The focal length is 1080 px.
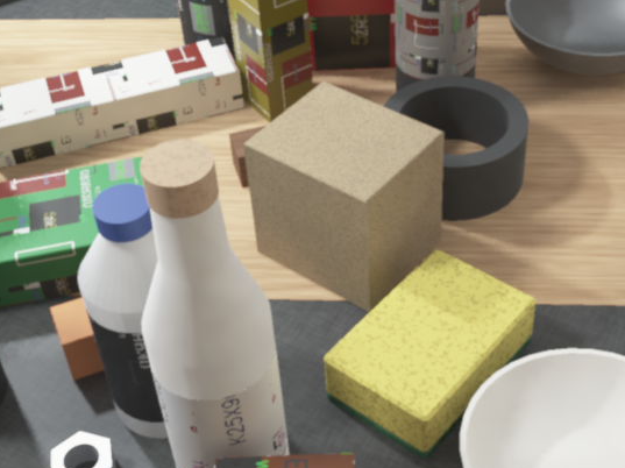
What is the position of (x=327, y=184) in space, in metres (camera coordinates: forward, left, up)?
(0.629, -0.009, 0.029)

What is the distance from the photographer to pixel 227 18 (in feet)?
2.798

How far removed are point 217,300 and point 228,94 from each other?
1.273ft

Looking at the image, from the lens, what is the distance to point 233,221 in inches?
29.50

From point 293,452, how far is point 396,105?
268 mm

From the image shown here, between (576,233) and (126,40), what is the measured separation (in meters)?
0.427

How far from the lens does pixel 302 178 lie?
643 mm

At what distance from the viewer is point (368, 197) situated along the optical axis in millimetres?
618

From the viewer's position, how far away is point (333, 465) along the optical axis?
50.4 centimetres

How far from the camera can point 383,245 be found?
65.5cm

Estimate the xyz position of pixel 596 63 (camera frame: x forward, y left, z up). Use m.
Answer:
(0.803, -0.211, 0.127)

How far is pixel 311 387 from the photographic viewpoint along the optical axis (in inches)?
25.22

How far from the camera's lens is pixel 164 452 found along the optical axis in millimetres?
613

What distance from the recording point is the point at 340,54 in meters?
0.862

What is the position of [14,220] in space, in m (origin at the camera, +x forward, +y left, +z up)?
(0.703, 0.194, 0.009)
